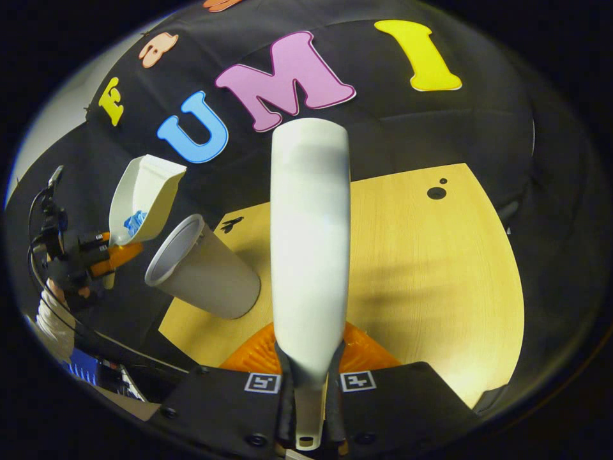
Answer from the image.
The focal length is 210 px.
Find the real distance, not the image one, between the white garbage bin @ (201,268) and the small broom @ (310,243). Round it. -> 36 centimeters
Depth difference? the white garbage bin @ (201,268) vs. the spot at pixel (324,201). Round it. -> 28 centimeters
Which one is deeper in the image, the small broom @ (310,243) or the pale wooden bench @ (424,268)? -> The pale wooden bench
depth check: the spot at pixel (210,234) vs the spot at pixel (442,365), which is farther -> The spot at pixel (210,234)
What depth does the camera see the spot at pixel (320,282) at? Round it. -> 9 centimeters
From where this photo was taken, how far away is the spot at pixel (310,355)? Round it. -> 9 centimeters
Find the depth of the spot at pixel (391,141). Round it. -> 54 centimeters
